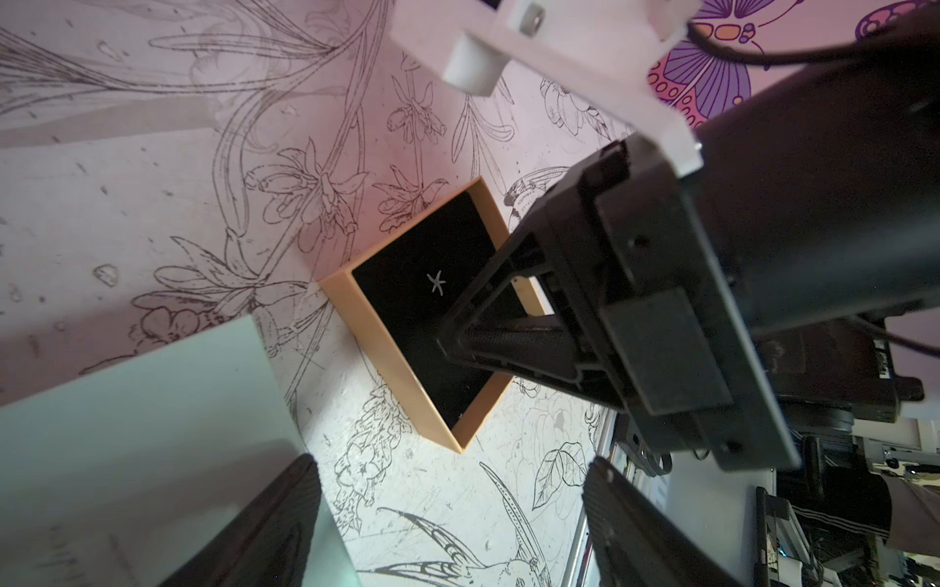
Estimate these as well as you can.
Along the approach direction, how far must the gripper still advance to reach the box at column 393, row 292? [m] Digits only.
0.065
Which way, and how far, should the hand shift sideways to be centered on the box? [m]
left by 0.026
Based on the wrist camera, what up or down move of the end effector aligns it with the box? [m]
up by 0.022
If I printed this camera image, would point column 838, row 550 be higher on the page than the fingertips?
no
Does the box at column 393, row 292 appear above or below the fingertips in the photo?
above
